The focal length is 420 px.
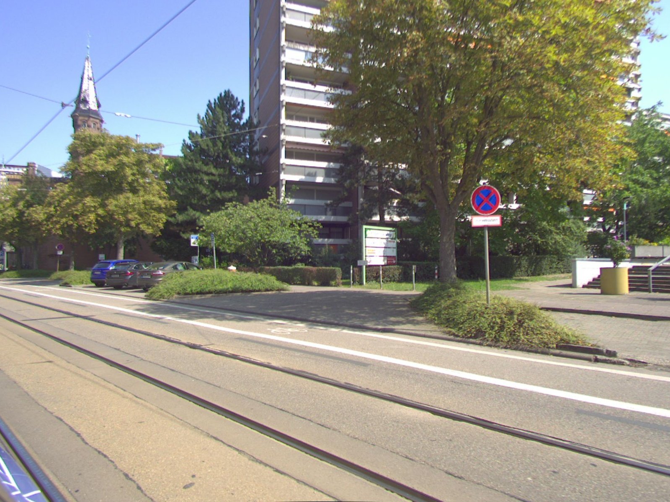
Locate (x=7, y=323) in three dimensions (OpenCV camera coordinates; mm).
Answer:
(-9283, 2011, 11723)

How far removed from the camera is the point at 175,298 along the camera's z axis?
56.1 feet

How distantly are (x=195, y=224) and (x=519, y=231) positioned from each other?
874 inches

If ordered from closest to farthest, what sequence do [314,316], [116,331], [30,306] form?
1. [116,331]
2. [314,316]
3. [30,306]

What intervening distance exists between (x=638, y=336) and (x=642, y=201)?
1031 inches

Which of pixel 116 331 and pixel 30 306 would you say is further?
pixel 30 306

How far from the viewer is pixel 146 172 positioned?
29.3 metres

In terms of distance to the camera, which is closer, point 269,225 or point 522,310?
point 522,310

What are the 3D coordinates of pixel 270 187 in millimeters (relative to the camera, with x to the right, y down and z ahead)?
(-5028, -4791, 32397)

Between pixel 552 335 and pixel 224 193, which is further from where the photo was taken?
pixel 224 193

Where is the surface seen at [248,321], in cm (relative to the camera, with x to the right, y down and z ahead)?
(-258, 204, 1243)

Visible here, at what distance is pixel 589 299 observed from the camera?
15.1 metres

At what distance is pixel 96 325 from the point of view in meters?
11.3

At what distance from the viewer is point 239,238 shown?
2586 cm

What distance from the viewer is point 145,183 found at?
31.5 meters

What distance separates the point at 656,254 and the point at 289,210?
21.4 metres

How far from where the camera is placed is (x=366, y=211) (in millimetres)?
25524

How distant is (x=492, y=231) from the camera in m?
23.2

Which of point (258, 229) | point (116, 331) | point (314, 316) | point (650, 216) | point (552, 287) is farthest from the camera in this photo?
point (650, 216)

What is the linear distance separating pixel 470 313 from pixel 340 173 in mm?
20386

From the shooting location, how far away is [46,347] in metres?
8.18

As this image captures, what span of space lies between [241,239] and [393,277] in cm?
993

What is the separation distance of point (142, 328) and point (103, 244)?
4306cm
